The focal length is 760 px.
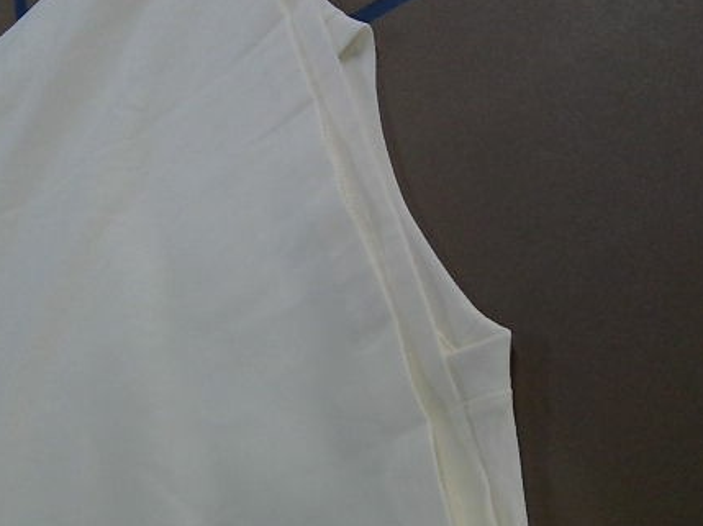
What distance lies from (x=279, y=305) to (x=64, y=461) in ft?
0.448

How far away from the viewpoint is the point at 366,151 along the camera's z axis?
34.8cm

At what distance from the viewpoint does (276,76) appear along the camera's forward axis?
0.386 m

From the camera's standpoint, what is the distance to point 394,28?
1.201 ft

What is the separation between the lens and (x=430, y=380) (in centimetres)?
30.3

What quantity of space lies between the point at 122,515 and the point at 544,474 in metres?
0.194

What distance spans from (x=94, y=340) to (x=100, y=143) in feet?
0.381

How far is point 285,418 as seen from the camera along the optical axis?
325 millimetres

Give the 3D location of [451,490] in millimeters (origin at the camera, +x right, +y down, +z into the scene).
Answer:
(38, 86, 286)

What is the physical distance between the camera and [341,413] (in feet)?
1.033

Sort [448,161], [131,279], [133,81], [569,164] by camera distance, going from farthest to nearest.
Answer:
[133,81] > [131,279] > [448,161] > [569,164]

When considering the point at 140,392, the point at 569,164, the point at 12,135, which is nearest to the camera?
the point at 569,164

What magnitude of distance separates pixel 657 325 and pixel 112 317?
0.257 m

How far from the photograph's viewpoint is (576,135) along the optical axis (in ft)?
1.020

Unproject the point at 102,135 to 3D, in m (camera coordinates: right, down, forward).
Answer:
(-0.142, -0.073, 0.429)

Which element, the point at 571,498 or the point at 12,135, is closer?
the point at 571,498

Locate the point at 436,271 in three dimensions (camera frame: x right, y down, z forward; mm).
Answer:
(36, 3, 319)

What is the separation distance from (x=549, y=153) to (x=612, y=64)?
0.143 ft

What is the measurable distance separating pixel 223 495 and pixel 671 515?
17.9cm

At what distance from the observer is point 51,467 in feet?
1.217

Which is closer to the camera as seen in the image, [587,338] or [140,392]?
[587,338]

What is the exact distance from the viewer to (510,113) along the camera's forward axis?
12.84 inches

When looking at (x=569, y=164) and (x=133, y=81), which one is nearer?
(x=569, y=164)
